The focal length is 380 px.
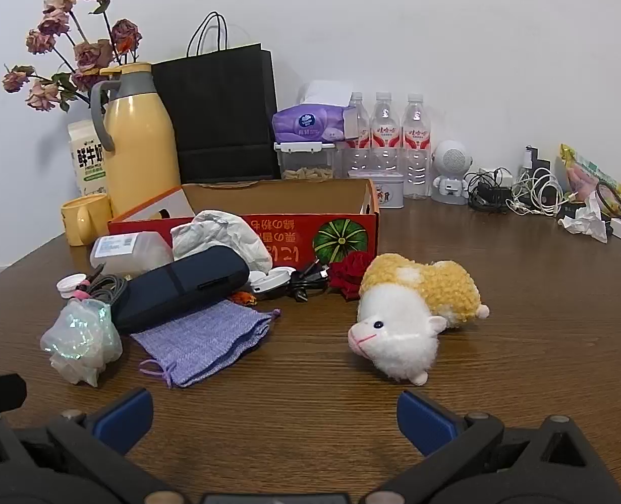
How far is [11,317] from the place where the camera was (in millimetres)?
348

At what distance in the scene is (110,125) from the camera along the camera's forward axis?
0.56m

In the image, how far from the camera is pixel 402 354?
0.751ft

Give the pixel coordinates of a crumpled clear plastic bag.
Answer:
(84, 337)

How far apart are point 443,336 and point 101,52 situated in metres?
0.73

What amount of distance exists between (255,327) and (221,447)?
0.350ft

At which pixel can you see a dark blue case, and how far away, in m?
(179, 287), 0.326 m

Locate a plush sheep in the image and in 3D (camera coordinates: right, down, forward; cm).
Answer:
(411, 311), at (7.0, 3.9, 25.0)

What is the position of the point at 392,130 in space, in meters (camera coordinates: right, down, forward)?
(0.167, -0.250, 0.725)

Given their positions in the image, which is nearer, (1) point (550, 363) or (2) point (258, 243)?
(1) point (550, 363)

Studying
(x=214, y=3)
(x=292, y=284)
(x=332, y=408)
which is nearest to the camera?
(x=332, y=408)

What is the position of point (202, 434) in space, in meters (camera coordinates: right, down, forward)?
(-0.066, 0.111, 0.204)

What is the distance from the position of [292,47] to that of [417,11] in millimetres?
286

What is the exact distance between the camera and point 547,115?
0.71 meters

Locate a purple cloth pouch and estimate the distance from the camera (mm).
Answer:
(205, 337), 287 mm

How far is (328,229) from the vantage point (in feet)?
1.29

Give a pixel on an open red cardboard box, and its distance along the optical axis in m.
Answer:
[356,226], 0.391 m

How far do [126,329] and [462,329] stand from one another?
29.8 cm

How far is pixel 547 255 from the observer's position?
47.3 cm

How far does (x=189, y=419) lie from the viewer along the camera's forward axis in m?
0.22

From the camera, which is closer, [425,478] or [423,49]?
[425,478]

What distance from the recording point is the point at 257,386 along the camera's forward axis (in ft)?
0.81
